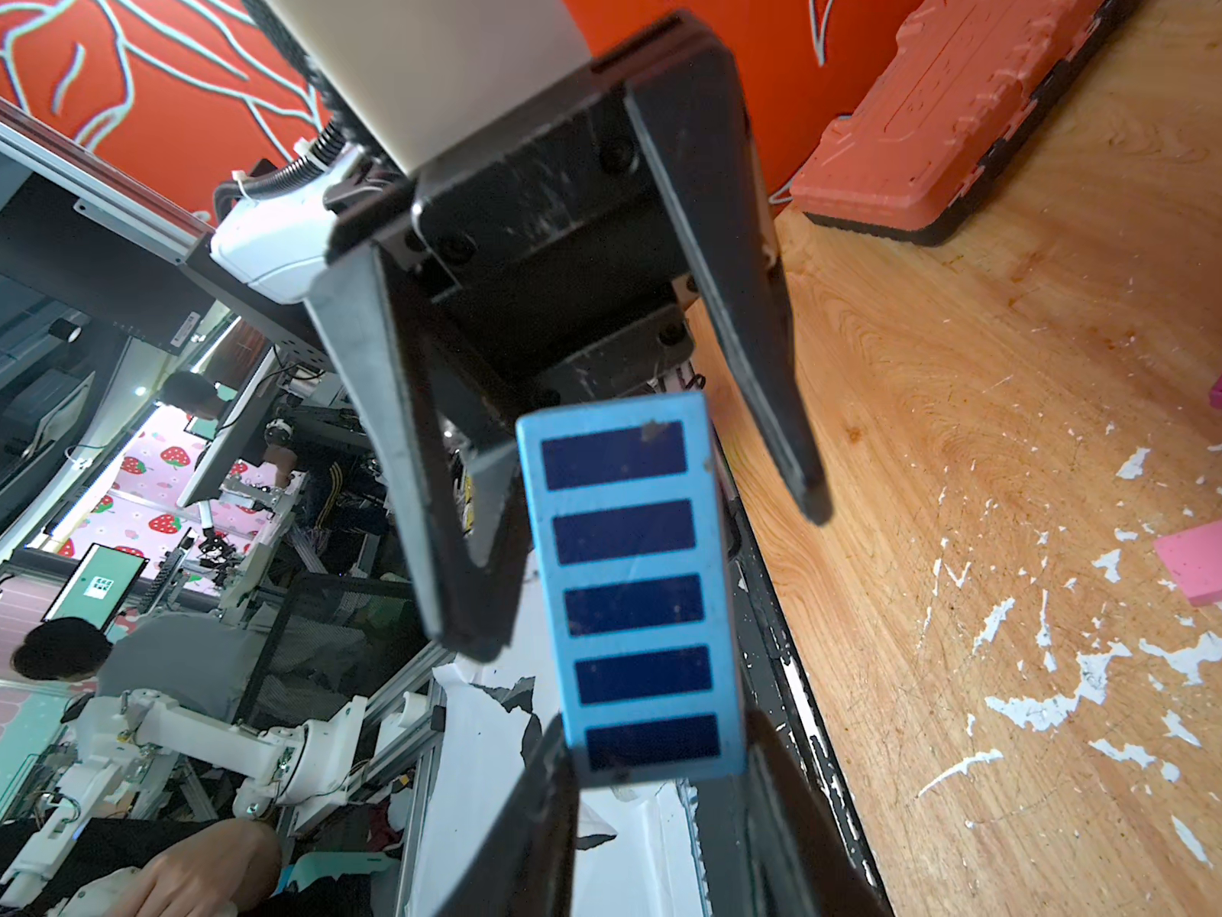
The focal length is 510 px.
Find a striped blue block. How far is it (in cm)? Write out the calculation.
Location: (632, 587)
Edges: (609, 402), (660, 779)
Span in pixels = √((660 - 609)² + (779 - 402)²) = 380 px
Physical span ≈ 5.8 cm
Distance from the camera = focal length · physical span / span in pixels = 510 · 5.8 / 380 = 7.8 cm
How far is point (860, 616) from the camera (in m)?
0.356
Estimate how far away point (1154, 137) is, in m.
0.351
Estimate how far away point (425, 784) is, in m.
0.657
